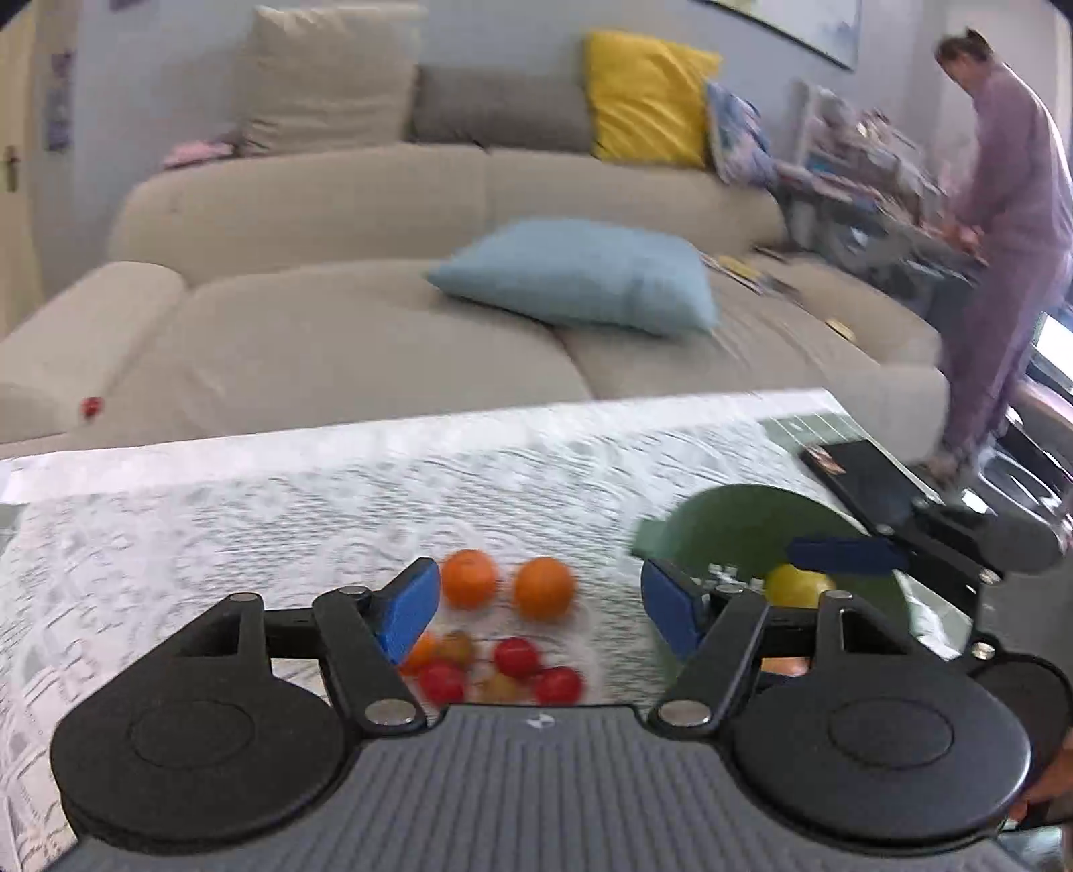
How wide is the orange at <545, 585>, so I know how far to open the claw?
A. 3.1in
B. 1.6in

B

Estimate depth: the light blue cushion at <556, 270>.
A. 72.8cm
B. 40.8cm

A

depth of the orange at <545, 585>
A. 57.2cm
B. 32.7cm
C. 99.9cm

B

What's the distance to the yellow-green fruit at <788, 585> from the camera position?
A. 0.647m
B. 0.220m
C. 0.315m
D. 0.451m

C

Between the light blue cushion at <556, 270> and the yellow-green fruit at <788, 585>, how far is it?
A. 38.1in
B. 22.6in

B

